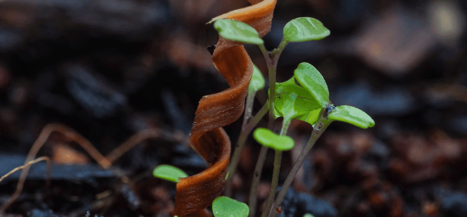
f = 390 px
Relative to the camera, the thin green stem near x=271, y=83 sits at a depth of 5.2 centimetres.
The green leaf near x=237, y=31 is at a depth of 4.4 centimetres.
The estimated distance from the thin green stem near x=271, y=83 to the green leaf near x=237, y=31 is 1.1 centimetres.
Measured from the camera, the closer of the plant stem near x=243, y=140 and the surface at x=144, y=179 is the plant stem near x=243, y=140.
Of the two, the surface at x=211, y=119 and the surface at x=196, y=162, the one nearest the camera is the surface at x=211, y=119.
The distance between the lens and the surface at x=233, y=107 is 5.4 centimetres.
